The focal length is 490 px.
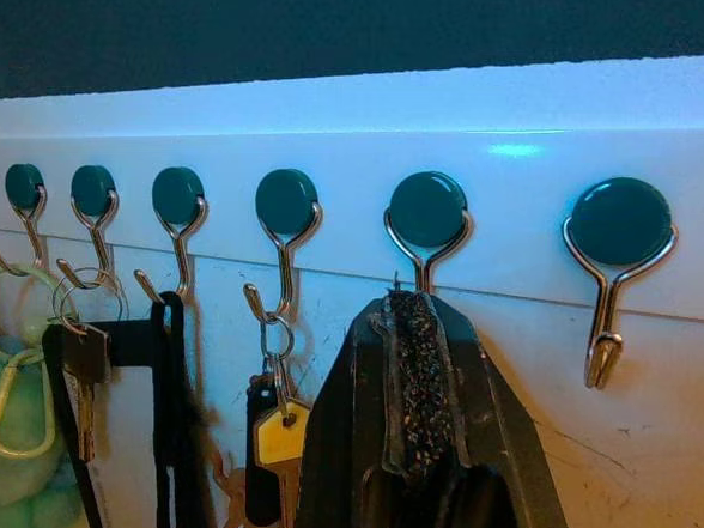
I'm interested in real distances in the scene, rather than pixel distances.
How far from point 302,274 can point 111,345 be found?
3.26 inches

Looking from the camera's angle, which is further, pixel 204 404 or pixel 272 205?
pixel 204 404

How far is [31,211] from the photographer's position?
194 millimetres

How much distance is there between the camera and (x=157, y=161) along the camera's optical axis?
0.163m

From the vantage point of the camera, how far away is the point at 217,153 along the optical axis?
152 millimetres

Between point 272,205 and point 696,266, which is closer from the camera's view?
point 696,266

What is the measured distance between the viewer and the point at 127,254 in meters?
0.176

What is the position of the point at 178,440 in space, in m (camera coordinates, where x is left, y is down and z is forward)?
(0.059, 0.059, 0.164)

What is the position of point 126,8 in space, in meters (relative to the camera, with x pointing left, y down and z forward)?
(0.078, -0.088, 0.164)

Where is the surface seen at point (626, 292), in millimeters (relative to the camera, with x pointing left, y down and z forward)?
(-61, 6, 107)

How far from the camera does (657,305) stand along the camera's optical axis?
0.344 ft

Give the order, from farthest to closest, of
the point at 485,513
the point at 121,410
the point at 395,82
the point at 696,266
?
the point at 121,410
the point at 395,82
the point at 696,266
the point at 485,513

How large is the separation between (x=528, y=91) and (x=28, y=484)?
0.228 m

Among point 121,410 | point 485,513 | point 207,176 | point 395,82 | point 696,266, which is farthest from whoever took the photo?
point 121,410

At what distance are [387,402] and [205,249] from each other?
103mm

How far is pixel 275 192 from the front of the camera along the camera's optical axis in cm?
13.9

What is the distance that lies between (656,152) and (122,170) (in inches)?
6.38

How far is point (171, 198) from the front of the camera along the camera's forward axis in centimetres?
15.7

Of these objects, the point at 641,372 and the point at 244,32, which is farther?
the point at 244,32

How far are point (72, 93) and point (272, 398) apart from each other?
0.449 feet

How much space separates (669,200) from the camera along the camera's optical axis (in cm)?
10.2

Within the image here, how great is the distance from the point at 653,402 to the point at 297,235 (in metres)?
0.098

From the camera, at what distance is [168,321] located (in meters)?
0.164
